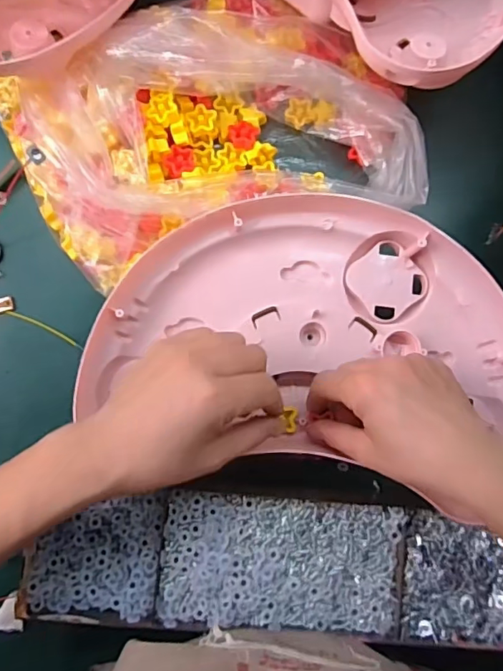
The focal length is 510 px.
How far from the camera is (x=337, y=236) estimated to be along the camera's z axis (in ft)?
1.344

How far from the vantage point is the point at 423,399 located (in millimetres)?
322

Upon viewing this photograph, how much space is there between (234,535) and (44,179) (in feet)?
1.012

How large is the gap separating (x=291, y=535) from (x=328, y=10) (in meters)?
0.422

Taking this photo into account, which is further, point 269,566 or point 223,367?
point 269,566

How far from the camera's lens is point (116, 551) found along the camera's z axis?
407 mm

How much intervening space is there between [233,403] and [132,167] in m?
0.223

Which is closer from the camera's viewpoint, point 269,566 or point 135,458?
point 135,458

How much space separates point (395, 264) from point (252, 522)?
23.4 centimetres

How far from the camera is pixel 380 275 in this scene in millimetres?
415

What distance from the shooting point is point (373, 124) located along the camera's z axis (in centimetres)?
41.2

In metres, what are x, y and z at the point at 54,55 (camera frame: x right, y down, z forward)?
(-0.154, -0.219, 0.392)

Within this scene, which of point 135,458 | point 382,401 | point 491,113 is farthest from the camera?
point 491,113

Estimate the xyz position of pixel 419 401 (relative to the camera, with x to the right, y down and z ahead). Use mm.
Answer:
(105, 41, 321)

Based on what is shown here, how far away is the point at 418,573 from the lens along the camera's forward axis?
39.5 centimetres

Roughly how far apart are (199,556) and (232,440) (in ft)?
0.390

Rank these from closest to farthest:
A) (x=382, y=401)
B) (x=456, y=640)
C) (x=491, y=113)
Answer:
(x=382, y=401), (x=456, y=640), (x=491, y=113)

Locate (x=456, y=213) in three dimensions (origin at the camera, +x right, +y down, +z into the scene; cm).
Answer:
(22.7, -13.6, 56.6)

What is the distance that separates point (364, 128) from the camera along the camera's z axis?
425 millimetres

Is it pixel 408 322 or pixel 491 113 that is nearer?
pixel 408 322

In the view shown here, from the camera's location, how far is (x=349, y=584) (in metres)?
0.401

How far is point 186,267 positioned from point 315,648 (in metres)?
0.279

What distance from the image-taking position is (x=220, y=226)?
390 millimetres
